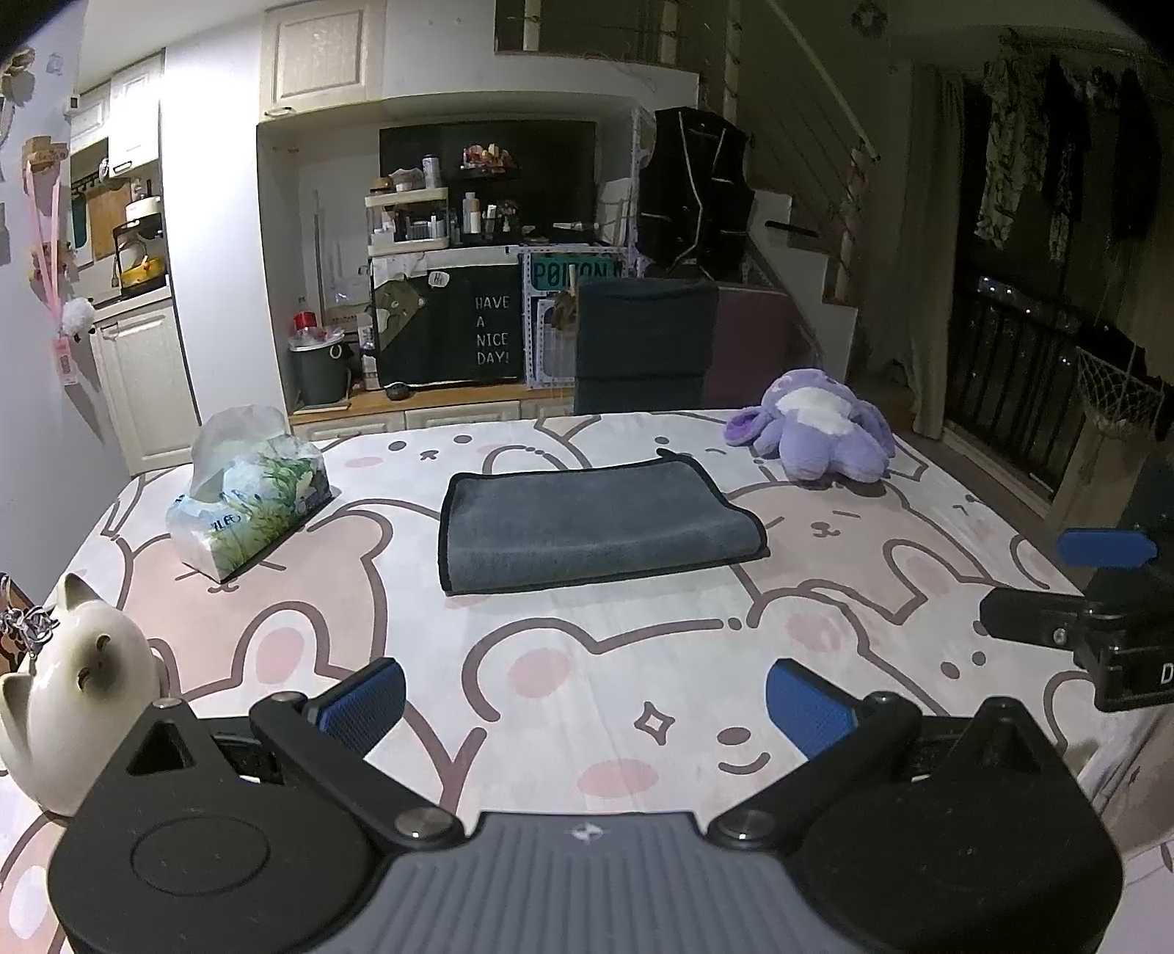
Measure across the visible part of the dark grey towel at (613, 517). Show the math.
Real size ~ 30.0 cm
Opposite edges: (438, 539), (733, 503)
Size in the image = sqrt((733 - 438)**2 + (539 - 503)**2) = 297 px
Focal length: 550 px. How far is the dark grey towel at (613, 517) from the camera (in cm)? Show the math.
Depth = focal length * real size / size in the image = 550 * 30.0 / 297 = 55.6 cm
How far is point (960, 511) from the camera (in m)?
0.592
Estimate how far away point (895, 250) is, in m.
2.394
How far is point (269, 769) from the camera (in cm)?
8.3
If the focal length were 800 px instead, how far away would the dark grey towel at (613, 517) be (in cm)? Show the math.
Depth = focal length * real size / size in the image = 800 * 30.0 / 297 = 80.8 cm
